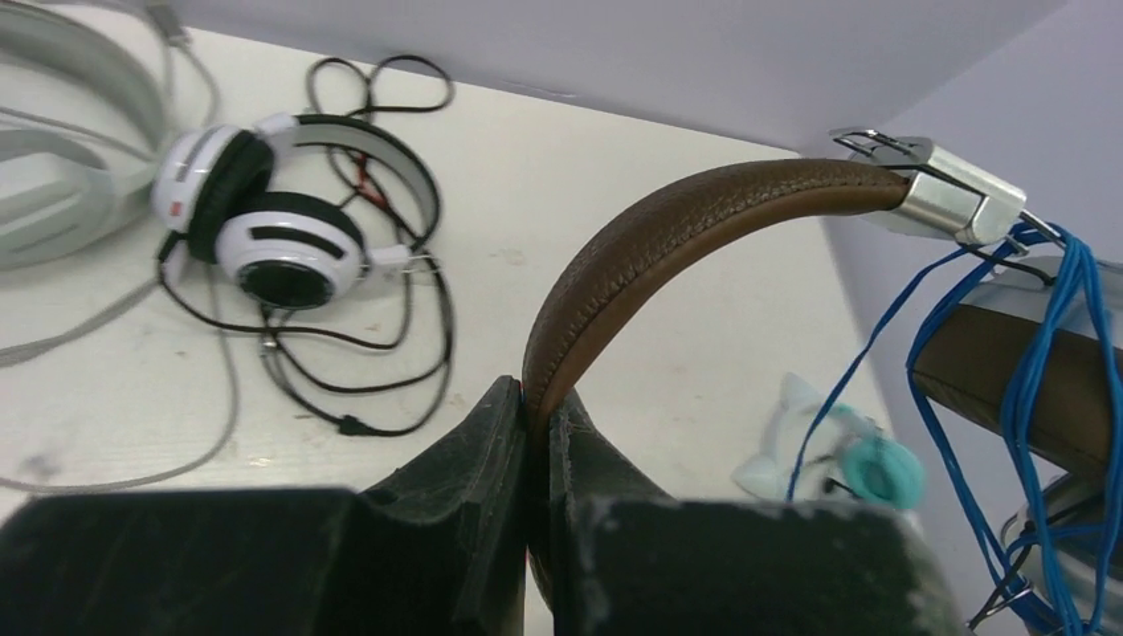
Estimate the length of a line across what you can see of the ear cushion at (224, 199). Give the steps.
Physical size ≈ 9.1 cm
Edges: (190, 251), (262, 141)
Apparent size = √((262 − 190)² + (251 − 141)²) = 131 px
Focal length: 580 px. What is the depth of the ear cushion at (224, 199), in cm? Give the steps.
Distance = focal length × physical size / apparent size = 580 × 9.1 / 131 = 40.3 cm
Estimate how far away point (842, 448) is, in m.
0.684
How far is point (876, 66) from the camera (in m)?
0.707
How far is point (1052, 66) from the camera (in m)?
0.655
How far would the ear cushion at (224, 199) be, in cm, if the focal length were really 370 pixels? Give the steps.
Distance = focal length × physical size / apparent size = 370 × 9.1 / 131 = 25.7 cm
